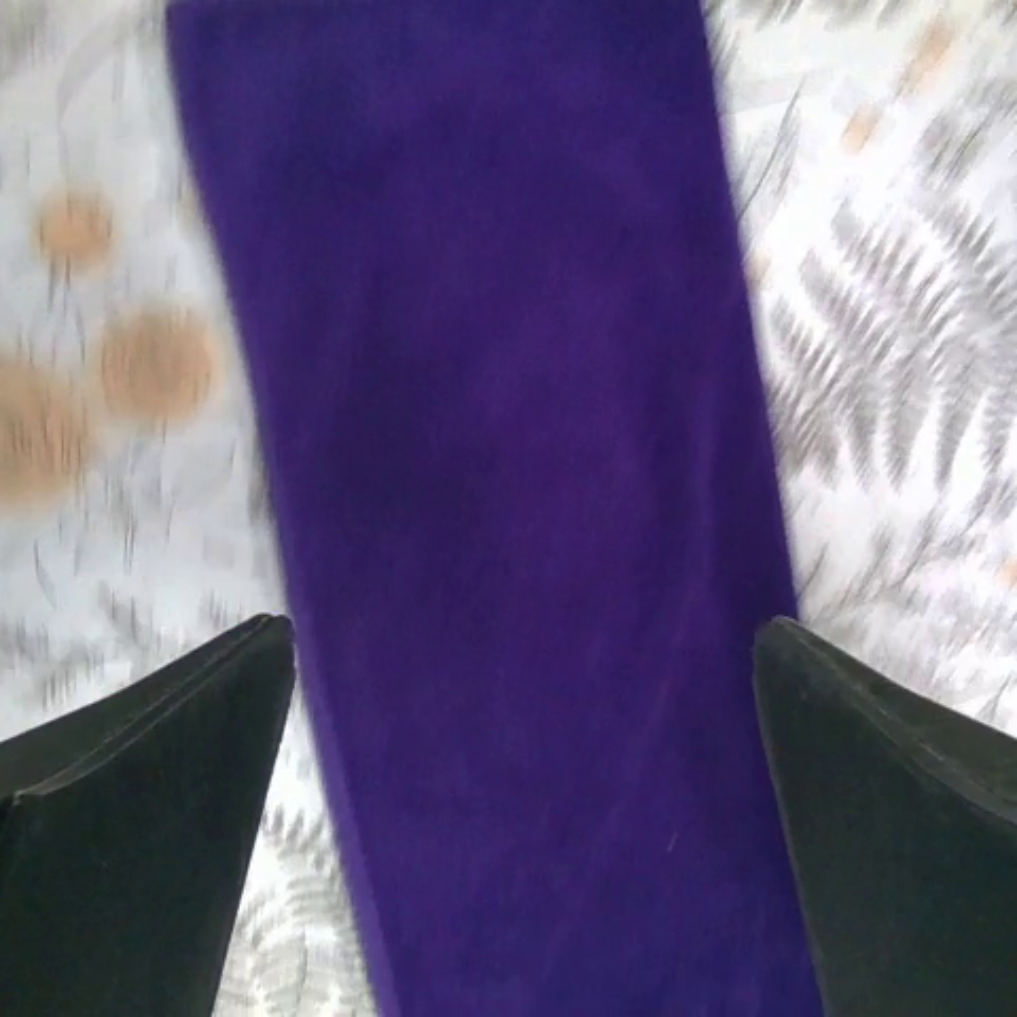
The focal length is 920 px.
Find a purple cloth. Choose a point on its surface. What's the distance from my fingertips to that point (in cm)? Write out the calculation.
Where the fingertips would meet: at (522, 637), depth ≈ 14.9 cm
Purple cloth: at (456, 153), depth ≈ 24.9 cm
Ahead = object depth - fingertip depth = 24.9 - 14.9 = 10.0 cm
Right of the fingertips ≈ -2.0 cm
Down from the fingertips ≈ -11.9 cm
Distance = √(ahead² + right² + down²) = √(10.0² + (-2.0)² + (-11.9)²) = 15.7 cm
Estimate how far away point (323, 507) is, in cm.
24.6
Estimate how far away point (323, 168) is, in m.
0.24
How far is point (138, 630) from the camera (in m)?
0.24
